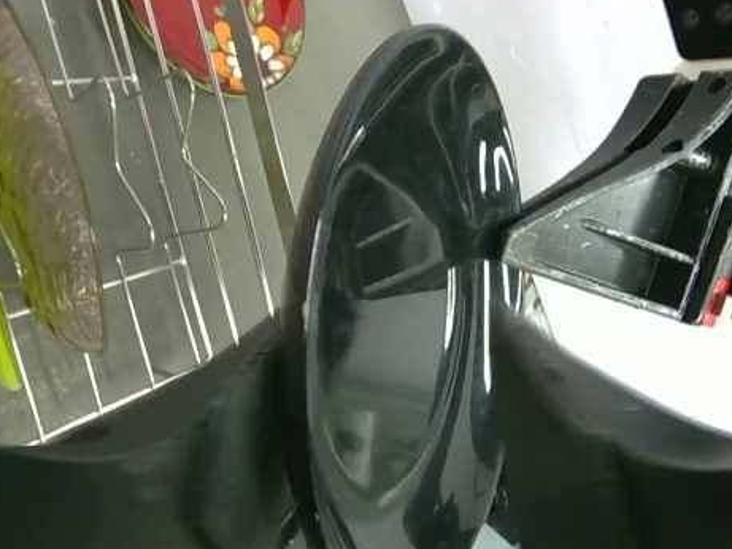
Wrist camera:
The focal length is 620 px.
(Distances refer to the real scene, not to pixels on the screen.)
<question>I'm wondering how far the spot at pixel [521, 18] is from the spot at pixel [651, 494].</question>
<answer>61.4 cm</answer>
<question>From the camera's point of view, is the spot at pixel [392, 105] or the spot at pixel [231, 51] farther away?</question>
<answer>the spot at pixel [231, 51]</answer>
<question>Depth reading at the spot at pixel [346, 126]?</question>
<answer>11.9 cm</answer>
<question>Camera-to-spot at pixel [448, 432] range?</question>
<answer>18.0 cm</answer>
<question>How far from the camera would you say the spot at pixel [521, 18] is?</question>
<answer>58.7 cm</answer>
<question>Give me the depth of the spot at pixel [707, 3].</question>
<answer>25.8 cm</answer>
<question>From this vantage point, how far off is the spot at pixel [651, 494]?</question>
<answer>5.0 cm</answer>
